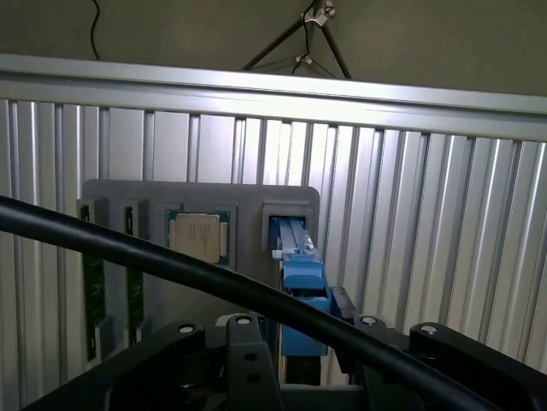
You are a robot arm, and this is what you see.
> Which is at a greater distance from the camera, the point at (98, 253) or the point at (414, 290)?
the point at (414, 290)
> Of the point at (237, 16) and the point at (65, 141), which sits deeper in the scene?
the point at (237, 16)
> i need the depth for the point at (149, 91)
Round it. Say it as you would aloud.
twenty-nine centimetres
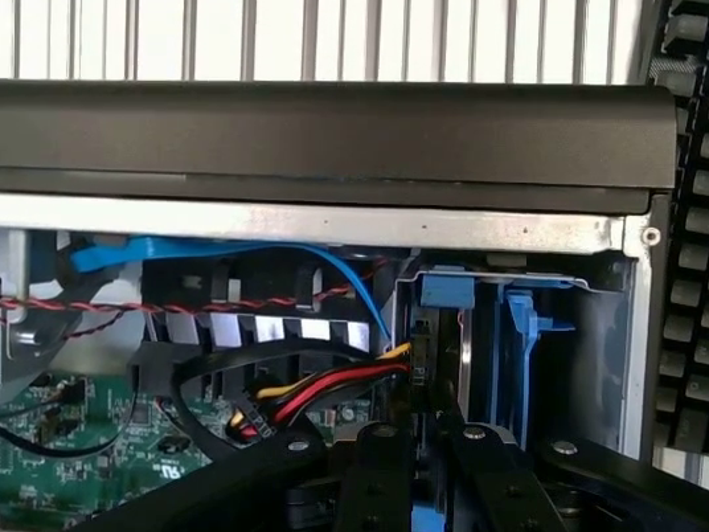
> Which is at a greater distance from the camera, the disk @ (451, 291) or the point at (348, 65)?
the point at (348, 65)
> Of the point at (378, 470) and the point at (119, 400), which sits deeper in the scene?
the point at (119, 400)
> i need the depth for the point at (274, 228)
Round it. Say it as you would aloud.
fifteen centimetres
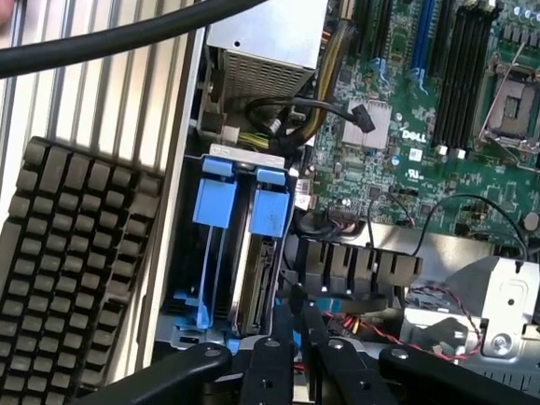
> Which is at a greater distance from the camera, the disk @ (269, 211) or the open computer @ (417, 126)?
the open computer
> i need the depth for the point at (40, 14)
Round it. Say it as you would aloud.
thirty-four centimetres
